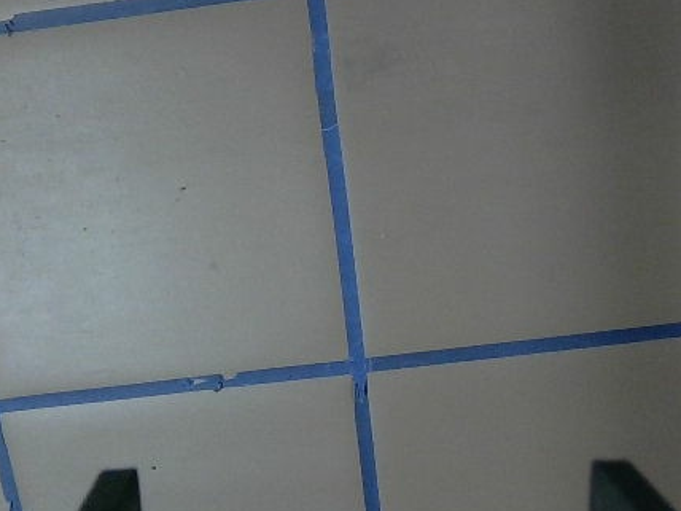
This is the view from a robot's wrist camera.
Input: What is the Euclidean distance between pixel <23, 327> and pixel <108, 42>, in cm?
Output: about 19.2 centimeters
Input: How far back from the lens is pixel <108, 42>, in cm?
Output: about 42.0 centimeters
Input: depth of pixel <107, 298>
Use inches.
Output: about 18.4 inches
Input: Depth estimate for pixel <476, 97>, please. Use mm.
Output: about 438 millimeters
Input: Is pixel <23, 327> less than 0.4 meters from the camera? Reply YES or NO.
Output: NO
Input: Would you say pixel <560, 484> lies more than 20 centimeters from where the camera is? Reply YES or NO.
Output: YES
